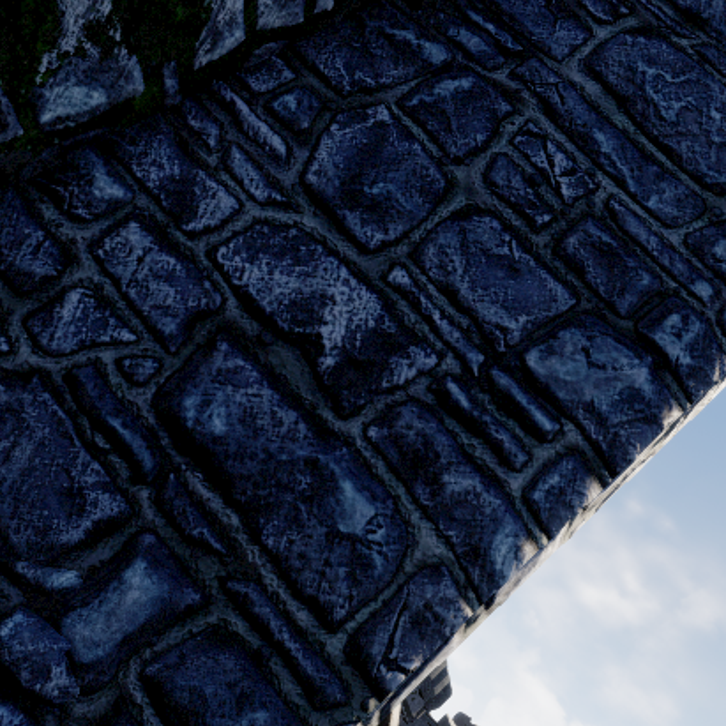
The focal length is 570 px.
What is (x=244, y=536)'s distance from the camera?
217 cm

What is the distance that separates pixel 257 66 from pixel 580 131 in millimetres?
1851

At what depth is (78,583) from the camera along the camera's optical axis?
6.46 ft

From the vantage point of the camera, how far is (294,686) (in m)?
1.97

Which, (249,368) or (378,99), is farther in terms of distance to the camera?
(378,99)

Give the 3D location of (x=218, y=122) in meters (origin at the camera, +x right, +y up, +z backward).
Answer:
(-0.78, 1.26, -3.08)

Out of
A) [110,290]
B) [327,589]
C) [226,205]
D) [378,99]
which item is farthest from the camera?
[378,99]

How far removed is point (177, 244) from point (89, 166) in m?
0.64

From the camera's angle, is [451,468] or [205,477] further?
[451,468]

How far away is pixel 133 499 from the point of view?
2151 millimetres

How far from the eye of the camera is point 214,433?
7.66 feet

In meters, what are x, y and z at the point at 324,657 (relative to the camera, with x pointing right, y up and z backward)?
(-0.15, -1.12, -2.03)

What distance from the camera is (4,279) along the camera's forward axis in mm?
2467

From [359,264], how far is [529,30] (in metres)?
2.06

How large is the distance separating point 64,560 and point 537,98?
3.47m

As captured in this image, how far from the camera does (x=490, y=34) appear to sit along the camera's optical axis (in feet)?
12.3

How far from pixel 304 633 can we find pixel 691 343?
2336mm

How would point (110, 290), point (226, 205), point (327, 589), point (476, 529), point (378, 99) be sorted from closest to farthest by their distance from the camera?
point (327, 589) < point (476, 529) < point (110, 290) < point (226, 205) < point (378, 99)

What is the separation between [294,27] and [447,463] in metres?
2.56

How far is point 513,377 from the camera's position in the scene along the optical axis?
2715 mm

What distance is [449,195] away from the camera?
3131 millimetres

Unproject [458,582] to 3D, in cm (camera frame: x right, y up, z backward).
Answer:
(39, -91, -231)
